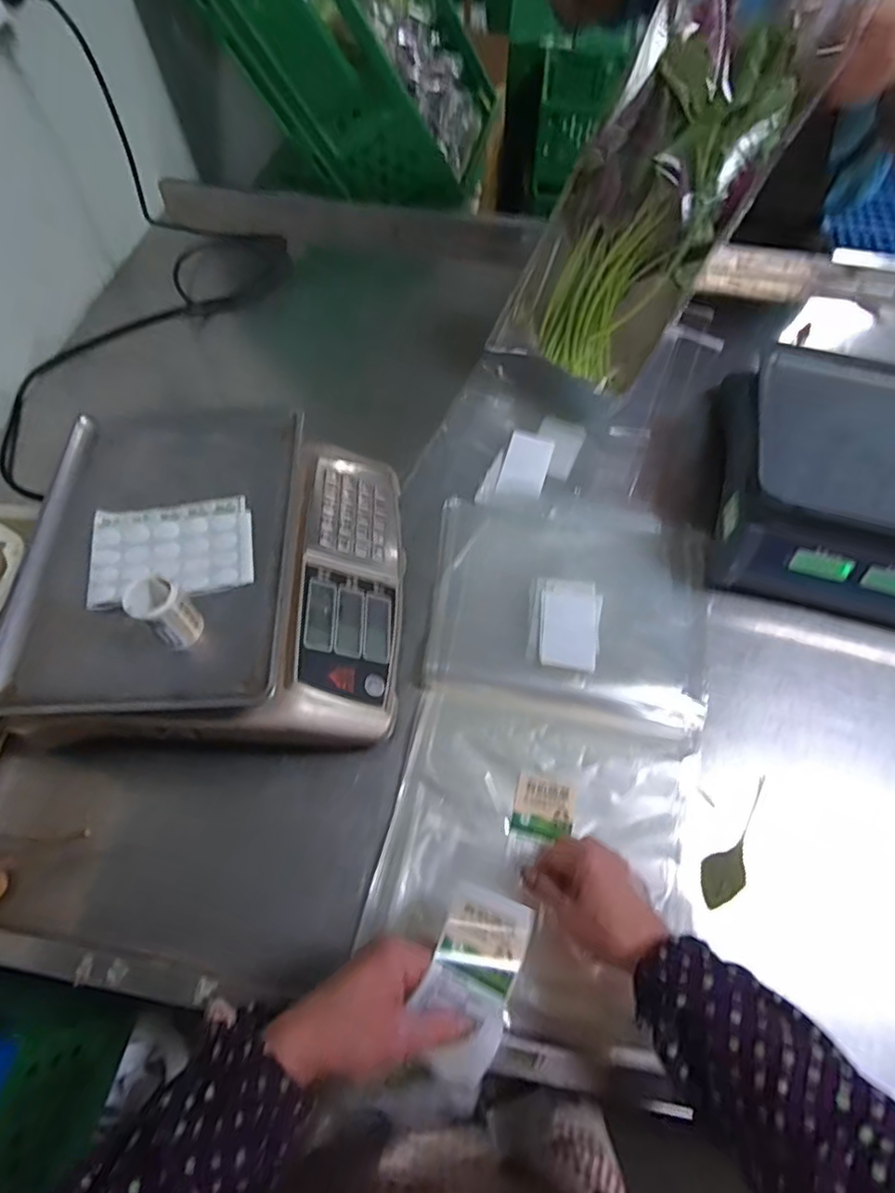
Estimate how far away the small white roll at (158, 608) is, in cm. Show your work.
Endpoints: (129, 586), (202, 637)
Real size: about 7.5 cm
Size in pixels = sqrt((202 - 129)^2 + (637 - 586)^2) = 89 px
Focal length: about 600 px
Distance = focal length * real size / size in pixels = 600 * 7.5 / 89 = 50.6 cm
